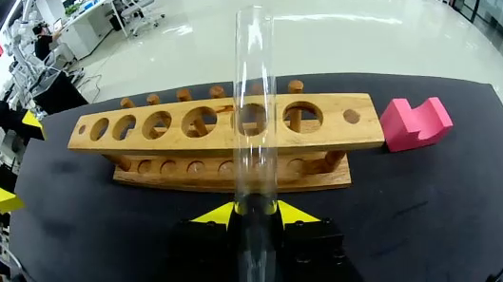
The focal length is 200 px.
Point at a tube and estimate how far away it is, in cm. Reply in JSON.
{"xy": [256, 152], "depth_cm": 9.7}
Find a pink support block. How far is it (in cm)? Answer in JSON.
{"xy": [410, 128], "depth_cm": 15.0}
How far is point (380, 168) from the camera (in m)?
0.17
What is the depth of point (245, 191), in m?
0.10
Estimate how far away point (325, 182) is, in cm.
16.0
